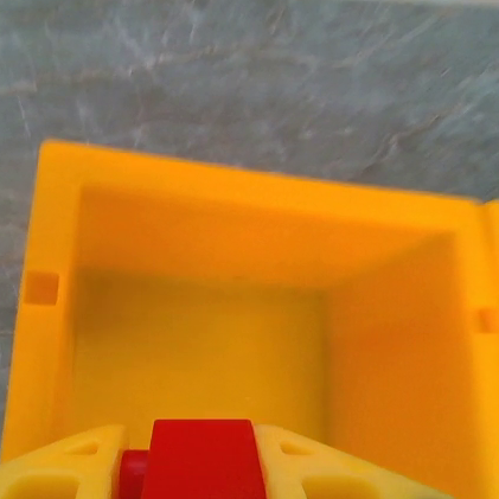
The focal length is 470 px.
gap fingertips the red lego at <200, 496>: 25 mm
